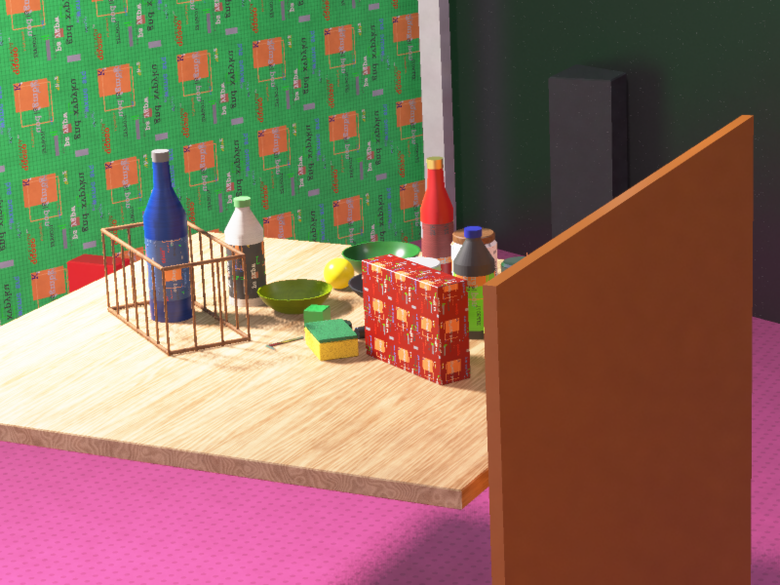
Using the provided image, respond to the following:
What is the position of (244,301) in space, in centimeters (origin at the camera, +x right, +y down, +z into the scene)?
(-26.1, 1.7, 389.0)

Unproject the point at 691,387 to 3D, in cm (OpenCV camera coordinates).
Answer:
(50.9, 16.0, 366.2)

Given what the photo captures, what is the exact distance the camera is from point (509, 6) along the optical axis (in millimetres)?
6892

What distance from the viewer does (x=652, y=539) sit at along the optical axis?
11.654 ft

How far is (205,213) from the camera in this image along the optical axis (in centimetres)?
675.2

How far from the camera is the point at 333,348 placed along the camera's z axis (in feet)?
11.73

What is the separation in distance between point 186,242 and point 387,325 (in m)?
0.47

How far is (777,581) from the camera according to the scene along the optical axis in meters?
4.58

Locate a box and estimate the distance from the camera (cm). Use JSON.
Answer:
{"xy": [416, 319], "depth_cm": 345.4}

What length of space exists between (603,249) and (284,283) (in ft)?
2.81

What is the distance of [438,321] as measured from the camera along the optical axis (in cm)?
340.4

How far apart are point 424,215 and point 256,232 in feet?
1.03

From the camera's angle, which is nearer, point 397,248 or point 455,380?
point 455,380

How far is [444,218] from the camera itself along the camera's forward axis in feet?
12.94

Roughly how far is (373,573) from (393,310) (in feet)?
4.38

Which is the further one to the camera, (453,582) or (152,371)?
(453,582)

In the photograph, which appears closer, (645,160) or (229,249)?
(229,249)

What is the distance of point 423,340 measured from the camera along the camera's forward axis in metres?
3.45
